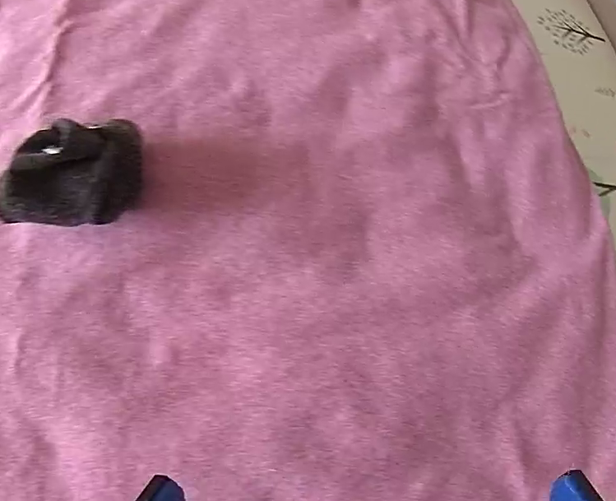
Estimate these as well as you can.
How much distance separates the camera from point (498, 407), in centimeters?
26.0 cm
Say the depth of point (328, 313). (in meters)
0.261 m
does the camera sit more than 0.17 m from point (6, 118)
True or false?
true
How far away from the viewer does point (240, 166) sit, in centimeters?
28.4 cm
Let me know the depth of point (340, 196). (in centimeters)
28.9 cm
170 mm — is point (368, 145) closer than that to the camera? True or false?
false
